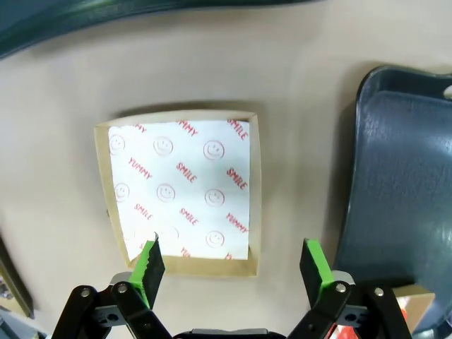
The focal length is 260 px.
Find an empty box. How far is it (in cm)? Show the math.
Pixel: (182, 191)
Endpoints: (104, 193), (260, 193)
Span in pixels = 260 - 104 = 156 px
Physical span ≈ 13.5 cm
Distance from the camera = focal length × physical span / span in pixels = 260 × 13.5 / 156 = 22.5 cm
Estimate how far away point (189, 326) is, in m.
0.30
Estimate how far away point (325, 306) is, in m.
0.08
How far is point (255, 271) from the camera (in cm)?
22.0
